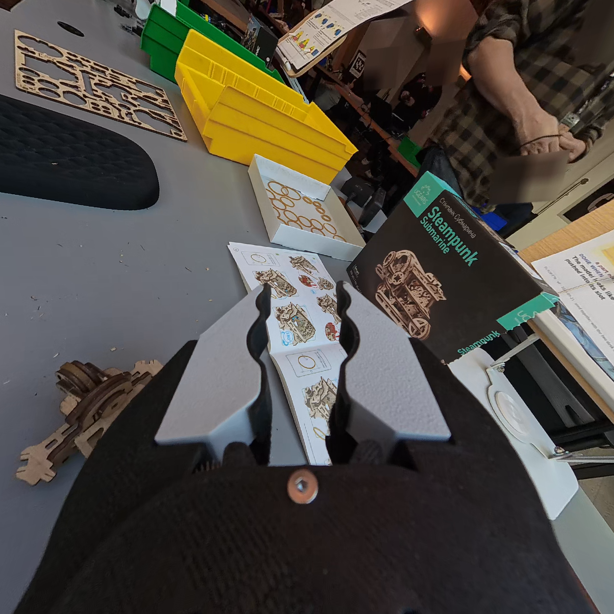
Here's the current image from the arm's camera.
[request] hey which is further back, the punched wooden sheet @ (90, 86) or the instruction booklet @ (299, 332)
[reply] The punched wooden sheet.
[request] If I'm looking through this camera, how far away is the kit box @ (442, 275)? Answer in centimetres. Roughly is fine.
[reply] Roughly 27 cm.
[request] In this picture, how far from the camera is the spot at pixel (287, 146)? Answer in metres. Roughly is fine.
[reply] Roughly 0.46 m.
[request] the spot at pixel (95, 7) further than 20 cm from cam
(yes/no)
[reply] Yes.
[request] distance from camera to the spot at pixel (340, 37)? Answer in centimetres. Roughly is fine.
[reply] Roughly 88 cm.
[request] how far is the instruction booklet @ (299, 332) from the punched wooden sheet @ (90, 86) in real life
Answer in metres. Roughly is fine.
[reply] Roughly 0.46 m.
